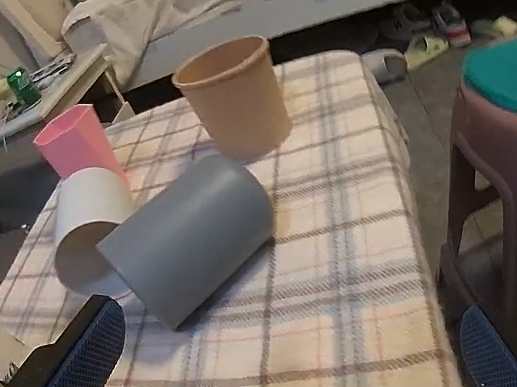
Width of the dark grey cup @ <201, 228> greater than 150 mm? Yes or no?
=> no
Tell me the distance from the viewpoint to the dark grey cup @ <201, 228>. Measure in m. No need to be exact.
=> approx. 0.25 m
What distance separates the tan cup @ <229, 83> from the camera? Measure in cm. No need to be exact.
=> approx. 35 cm
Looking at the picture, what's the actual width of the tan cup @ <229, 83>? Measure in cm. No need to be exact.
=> approx. 7 cm
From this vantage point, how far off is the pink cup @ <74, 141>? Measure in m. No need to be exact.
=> approx. 0.37 m
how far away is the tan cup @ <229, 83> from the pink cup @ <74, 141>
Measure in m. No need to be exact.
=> approx. 0.16 m
